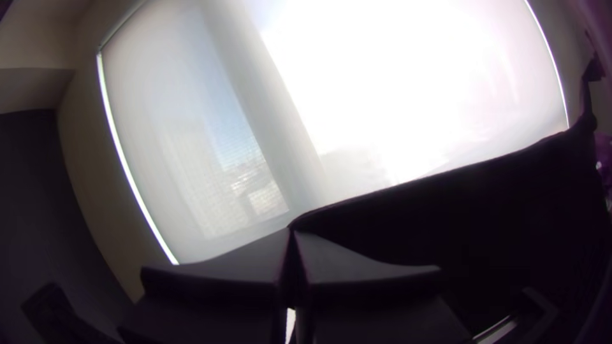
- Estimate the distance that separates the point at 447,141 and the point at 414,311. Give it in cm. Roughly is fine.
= 66
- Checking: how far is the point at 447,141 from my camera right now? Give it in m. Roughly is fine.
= 0.52
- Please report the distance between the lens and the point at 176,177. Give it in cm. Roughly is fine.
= 65
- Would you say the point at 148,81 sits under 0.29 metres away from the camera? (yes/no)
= no
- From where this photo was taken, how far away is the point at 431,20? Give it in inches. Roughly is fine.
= 17
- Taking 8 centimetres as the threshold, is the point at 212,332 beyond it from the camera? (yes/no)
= no
